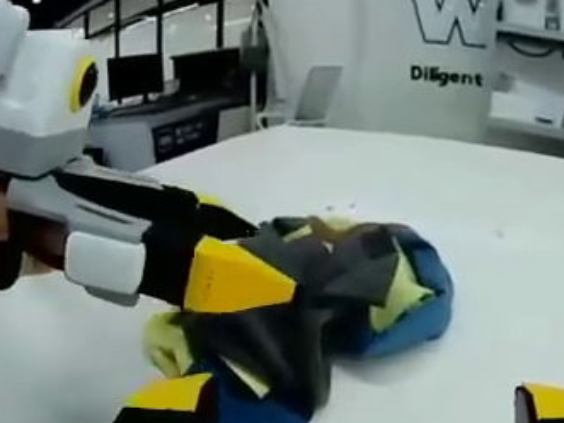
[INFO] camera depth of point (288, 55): 99 inches
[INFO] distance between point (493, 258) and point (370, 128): 97 inches
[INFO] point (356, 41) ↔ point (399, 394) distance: 102 inches
